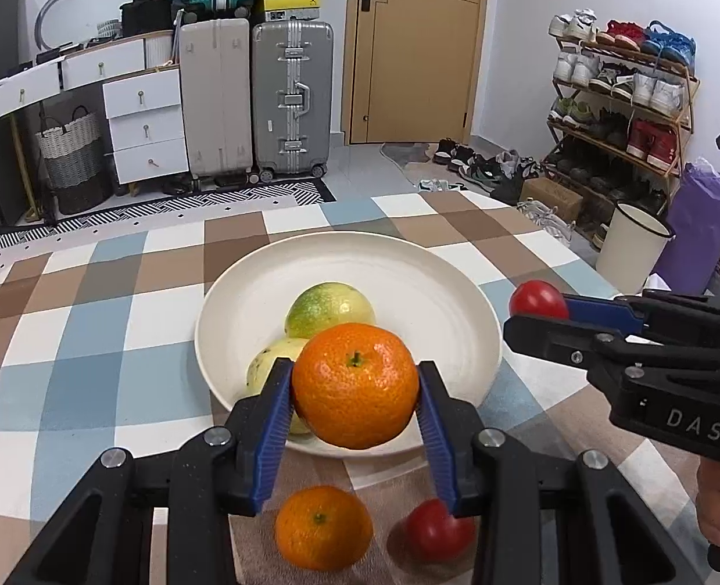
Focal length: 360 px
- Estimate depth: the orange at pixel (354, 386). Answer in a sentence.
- The orange at pixel (354, 386) appears at a camera distance of 9.8 cm.
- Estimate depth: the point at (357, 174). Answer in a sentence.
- The point at (357, 174) appears at a camera distance of 167.1 cm.
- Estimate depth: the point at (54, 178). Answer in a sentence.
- The point at (54, 178) appears at a camera distance of 112.0 cm.
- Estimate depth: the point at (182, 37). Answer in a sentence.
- The point at (182, 37) appears at a camera distance of 100.6 cm.
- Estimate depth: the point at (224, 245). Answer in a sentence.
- The point at (224, 245) appears at a camera distance of 32.2 cm.
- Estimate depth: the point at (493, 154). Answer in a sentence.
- The point at (493, 154) appears at a camera distance of 205.8 cm.
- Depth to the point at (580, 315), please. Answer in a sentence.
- The distance between the camera and the point at (580, 315) comes out to 15.2 cm.
